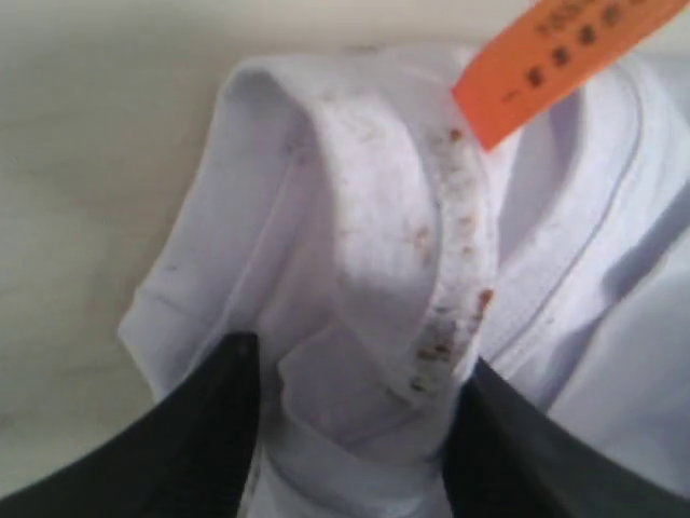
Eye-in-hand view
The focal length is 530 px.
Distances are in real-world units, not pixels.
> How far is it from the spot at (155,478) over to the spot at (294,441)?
4.7 cm
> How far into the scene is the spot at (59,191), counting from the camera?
10.9 cm
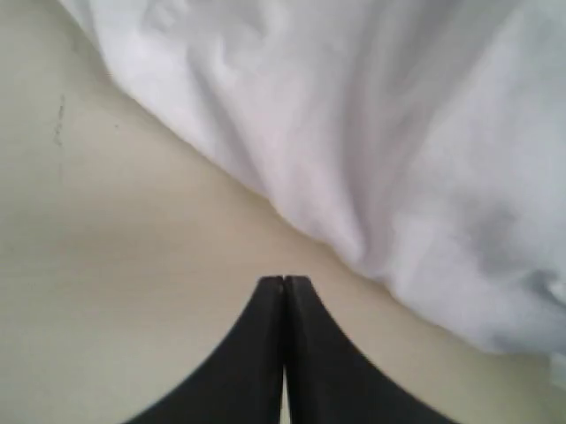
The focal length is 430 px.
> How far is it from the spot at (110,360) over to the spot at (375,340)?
14.9 cm
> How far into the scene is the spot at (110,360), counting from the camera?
25.1 cm
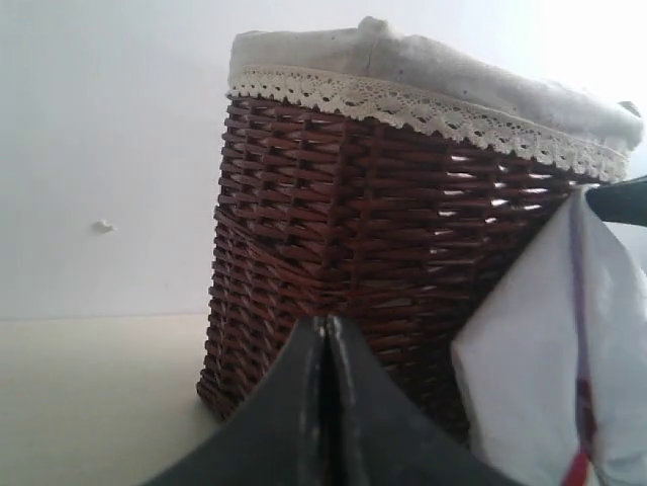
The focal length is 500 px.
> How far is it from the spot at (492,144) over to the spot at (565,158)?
6.3 cm
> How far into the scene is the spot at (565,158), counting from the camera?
33.7 cm
